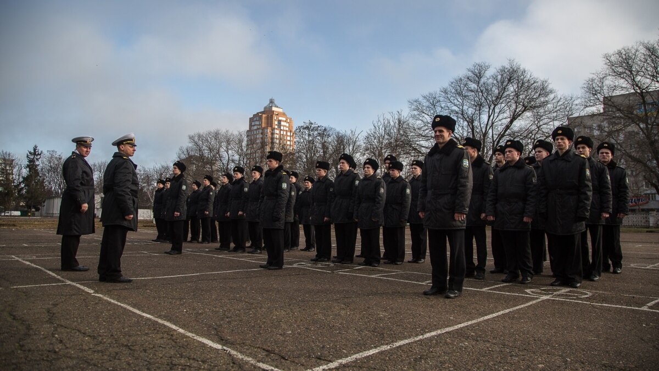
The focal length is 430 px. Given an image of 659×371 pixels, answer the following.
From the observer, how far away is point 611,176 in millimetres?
8789

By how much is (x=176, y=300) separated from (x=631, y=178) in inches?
3223

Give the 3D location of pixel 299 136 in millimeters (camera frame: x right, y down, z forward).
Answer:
(-3311, -5369, 47031)

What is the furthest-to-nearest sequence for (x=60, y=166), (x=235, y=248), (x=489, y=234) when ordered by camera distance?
(x=60, y=166), (x=489, y=234), (x=235, y=248)

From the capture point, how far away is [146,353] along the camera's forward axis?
3.35m

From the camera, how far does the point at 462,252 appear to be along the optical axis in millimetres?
6016

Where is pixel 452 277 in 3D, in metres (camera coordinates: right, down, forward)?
(1.69, 1.27, 5.95)

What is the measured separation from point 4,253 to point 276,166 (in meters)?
6.92

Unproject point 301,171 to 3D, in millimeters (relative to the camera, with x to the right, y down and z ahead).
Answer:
(-3119, -1514, 47750)

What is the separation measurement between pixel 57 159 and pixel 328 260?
8493cm

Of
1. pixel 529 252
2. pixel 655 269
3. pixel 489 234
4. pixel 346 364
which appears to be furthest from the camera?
pixel 489 234

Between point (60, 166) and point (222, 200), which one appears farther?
point (60, 166)

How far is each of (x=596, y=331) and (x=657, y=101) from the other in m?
40.0

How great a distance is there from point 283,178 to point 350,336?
16.9 ft

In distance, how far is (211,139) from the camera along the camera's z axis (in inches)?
2463

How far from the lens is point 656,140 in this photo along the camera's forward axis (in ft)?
115

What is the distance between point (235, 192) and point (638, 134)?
37223mm

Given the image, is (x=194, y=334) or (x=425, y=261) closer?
(x=194, y=334)

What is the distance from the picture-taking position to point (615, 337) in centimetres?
405

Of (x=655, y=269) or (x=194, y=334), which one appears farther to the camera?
(x=655, y=269)

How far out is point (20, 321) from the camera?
410cm

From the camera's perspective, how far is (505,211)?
24.8 ft

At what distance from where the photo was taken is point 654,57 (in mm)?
34156
